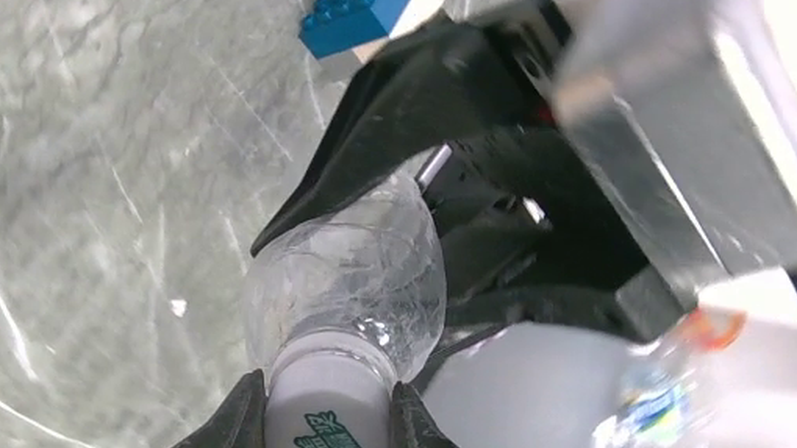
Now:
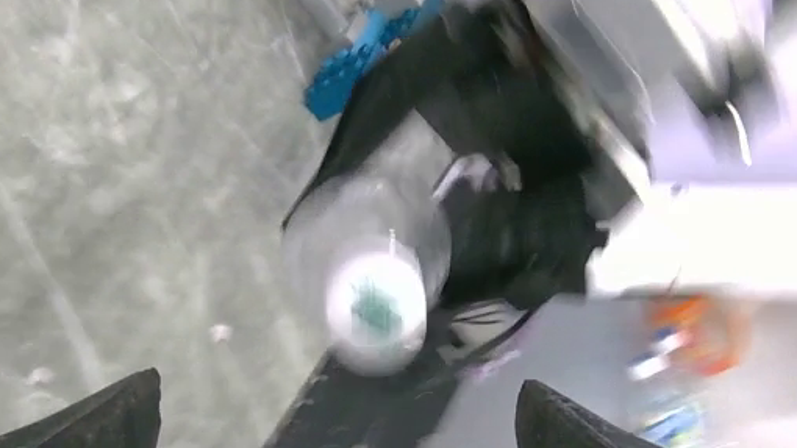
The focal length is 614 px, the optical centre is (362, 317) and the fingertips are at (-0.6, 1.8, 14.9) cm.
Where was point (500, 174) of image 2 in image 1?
[522, 205]
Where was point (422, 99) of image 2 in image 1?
[419, 143]
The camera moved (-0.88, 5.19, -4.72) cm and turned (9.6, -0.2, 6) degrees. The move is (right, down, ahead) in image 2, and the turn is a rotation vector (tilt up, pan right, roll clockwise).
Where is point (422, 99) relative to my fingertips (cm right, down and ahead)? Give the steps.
In image 1: (419, 143)
Lens distortion: small
Corrected for the turn = (419, 143) rotated by (-9.6, 0.2, -6) degrees = (407, 245)
Shift in y = 245 − 99 = 146 px
Pixels from centre = 245 − 317 = -72 px
Depth = (focal length × move down − pixels from centre × move ahead) ÷ shift = (614 × 5.19 − (-72) × (-4.72)) ÷ 146 = (3186.66 − 339.84) ÷ 146 = 2846.82 ÷ 146 = 19.5 cm
Right of the camera = (x − centre x) × depth ÷ focal length = (422 − 362) × 19.5 ÷ 614 = 1.9 cm
Down from the camera = (y − centre y) × depth ÷ focal length = (99 − 317) × 19.5 ÷ 614 = -6.9 cm
Offset = (right, down, depth) − fingertips = (1.9, -6.9, 19.5) − (-0.6, 1.8, 14.9) = (2.5, -8.7, 4.6) cm
If I closed now, would that point be between the fingertips? no
